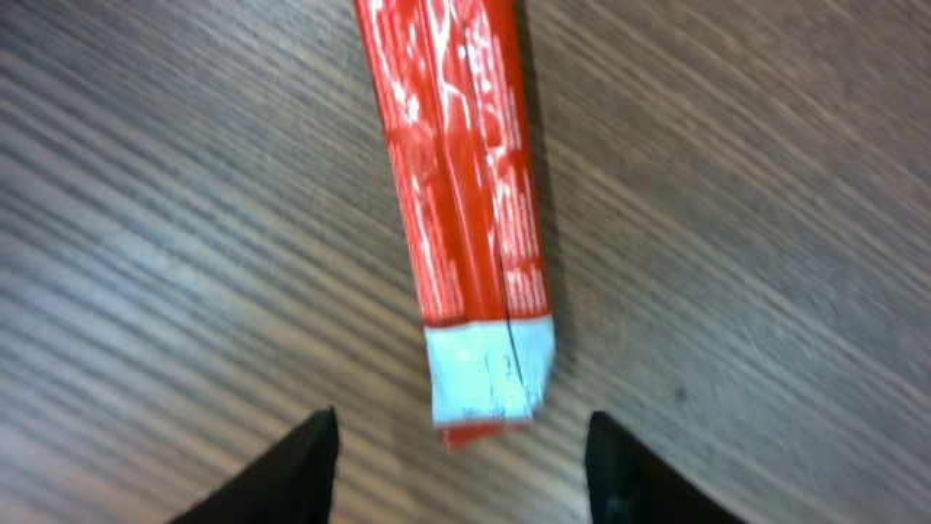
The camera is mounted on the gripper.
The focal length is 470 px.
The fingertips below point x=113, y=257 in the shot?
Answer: yes
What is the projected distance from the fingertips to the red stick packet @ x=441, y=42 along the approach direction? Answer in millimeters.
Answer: 20 millimeters
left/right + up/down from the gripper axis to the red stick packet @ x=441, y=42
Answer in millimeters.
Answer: 3 millimeters left, 72 millimeters up
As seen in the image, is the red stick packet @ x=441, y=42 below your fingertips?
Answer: no
